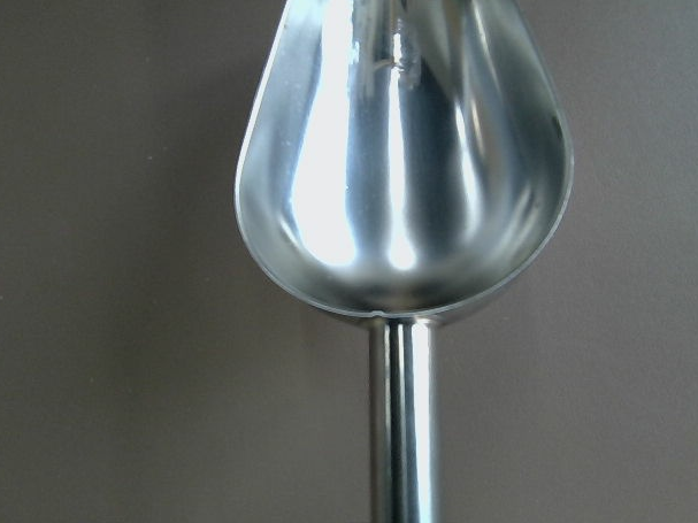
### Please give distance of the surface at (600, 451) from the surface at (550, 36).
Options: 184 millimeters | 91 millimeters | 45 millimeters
184 millimeters

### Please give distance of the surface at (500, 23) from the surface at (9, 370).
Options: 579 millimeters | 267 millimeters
267 millimeters

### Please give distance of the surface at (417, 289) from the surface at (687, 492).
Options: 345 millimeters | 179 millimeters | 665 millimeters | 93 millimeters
179 millimeters

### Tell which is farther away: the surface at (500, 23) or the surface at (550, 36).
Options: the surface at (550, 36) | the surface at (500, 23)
the surface at (550, 36)

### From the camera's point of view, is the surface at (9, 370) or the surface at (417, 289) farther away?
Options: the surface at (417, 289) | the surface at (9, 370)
the surface at (9, 370)

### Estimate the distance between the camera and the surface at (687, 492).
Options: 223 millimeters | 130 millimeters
223 millimeters

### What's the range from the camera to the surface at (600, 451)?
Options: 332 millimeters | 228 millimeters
228 millimeters

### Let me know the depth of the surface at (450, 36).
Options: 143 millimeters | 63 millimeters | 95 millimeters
143 millimeters

